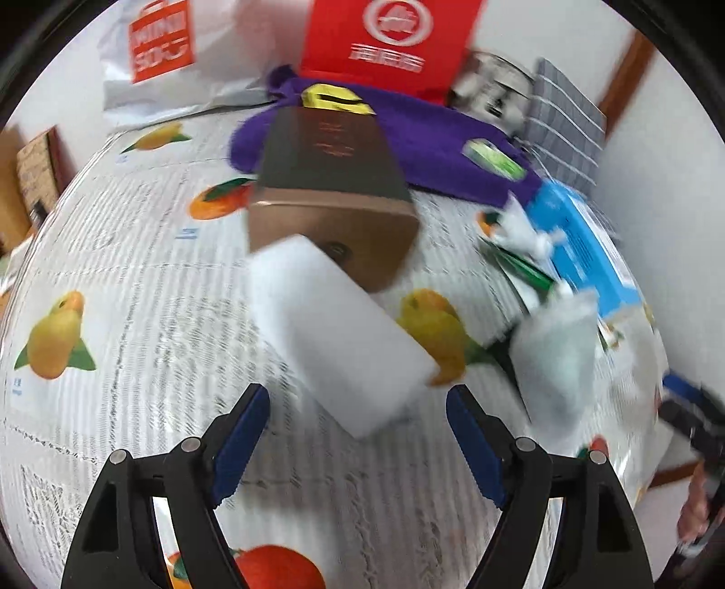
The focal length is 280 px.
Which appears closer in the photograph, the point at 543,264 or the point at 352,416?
the point at 352,416

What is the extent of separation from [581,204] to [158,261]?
40.1cm

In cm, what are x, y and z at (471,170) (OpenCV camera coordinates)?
(10.4, -13.4, 21.7)

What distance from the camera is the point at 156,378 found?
0.363ft

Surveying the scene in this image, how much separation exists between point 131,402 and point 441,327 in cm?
18.1

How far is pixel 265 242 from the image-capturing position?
4.62 inches

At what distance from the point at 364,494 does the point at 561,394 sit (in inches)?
5.36

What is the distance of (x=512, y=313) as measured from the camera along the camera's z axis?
0.619 feet

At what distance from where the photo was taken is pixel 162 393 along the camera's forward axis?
4.27 inches

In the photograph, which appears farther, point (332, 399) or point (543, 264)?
point (543, 264)

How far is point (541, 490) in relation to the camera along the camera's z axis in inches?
1.91

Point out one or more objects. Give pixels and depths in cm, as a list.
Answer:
- bronze-and-black rectangular box (330, 199): 10.8 cm
- fruit-printed tabletop (135, 281): 13.2 cm
- white rectangular foam sponge block (337, 335): 10.0 cm

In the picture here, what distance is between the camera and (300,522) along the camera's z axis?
0.097 metres

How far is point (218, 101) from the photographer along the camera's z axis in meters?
0.228

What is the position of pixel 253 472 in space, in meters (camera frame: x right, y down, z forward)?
(-0.047, 0.070, 0.104)

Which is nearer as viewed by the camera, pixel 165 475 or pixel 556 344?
pixel 165 475

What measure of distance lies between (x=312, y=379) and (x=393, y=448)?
0.052m

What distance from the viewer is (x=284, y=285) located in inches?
4.13
